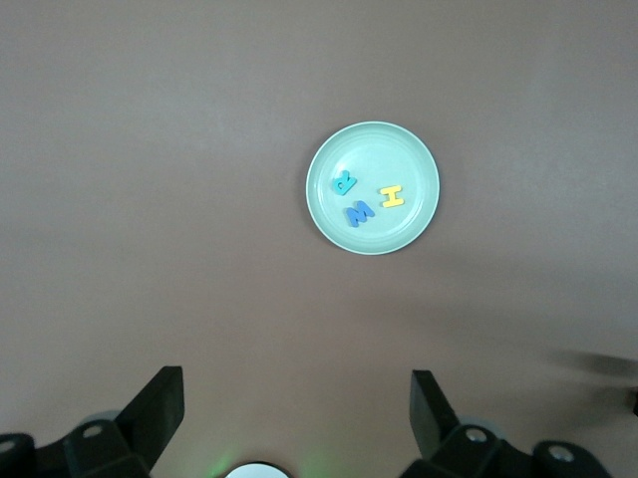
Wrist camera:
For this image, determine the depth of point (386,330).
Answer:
0.644 metres.
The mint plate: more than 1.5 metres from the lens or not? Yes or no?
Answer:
No.
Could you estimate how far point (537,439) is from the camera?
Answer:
0.663 metres.
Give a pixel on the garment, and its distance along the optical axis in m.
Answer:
Not in this picture.
